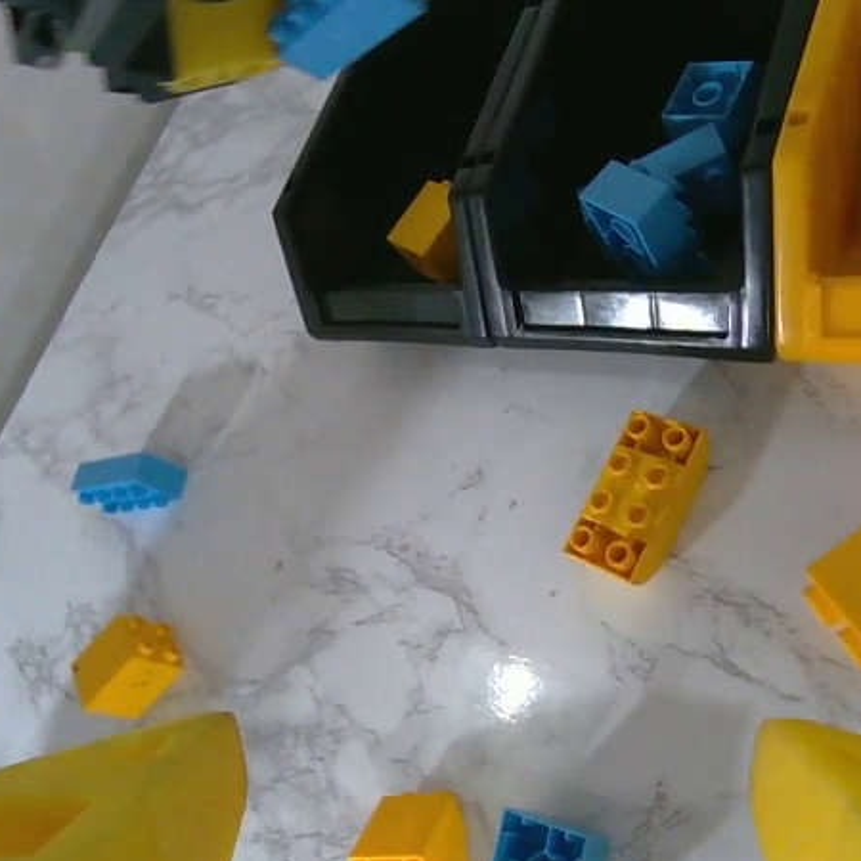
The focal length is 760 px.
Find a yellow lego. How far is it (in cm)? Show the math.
Position in the image: (653, 477)
Edge pixels: (606, 570), (678, 422)
Span in the image = √((678 − 606)² + (570 − 422)²) = 165 px
Physical span ≈ 6.1 cm
Depth = focal length × physical span ÷ span in the image = 760 × 6.1 ÷ 165 = 28.1 cm
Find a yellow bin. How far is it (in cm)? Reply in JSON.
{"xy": [844, 305], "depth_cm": 24.3}
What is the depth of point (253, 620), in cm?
37.8
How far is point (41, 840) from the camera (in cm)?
7.2
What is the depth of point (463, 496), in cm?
34.4
